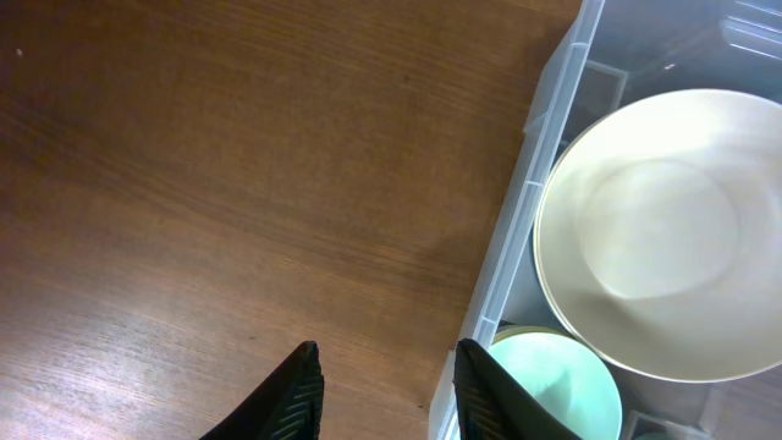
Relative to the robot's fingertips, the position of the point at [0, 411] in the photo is lower.
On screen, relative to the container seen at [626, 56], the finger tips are lower.
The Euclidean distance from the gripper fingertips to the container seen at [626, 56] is 35.6 cm.
